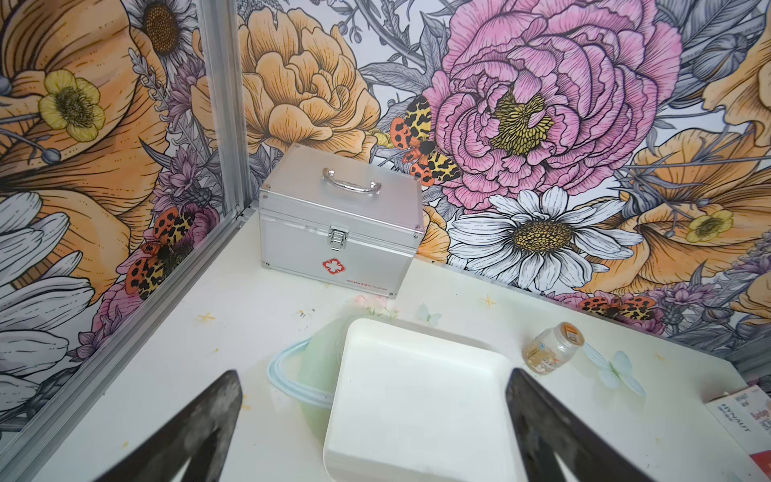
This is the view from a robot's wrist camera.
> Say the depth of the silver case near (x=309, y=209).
Approx. 40.2 cm
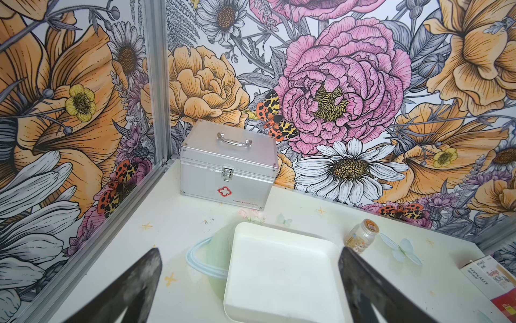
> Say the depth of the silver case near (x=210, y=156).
Approx. 45.4 cm
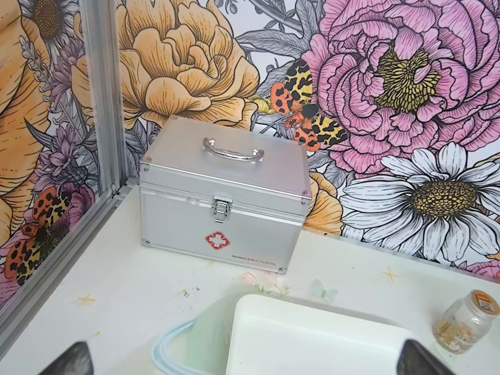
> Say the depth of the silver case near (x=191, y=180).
Approx. 44.9 cm
